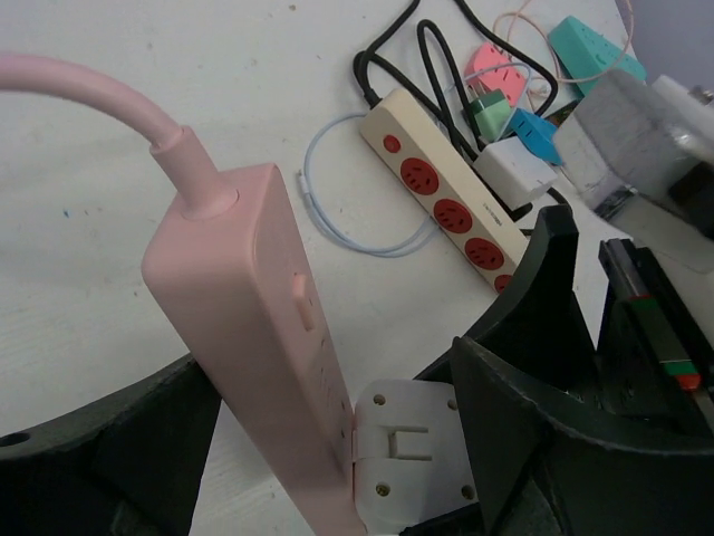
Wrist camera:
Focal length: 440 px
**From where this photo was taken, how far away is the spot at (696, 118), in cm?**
8.4 centimeters

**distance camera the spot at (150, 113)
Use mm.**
90 millimeters

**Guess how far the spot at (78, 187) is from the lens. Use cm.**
27.0 centimeters

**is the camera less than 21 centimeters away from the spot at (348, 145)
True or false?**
false

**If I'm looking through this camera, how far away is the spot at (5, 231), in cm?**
24.9 centimeters

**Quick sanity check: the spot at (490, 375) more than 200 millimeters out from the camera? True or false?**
false

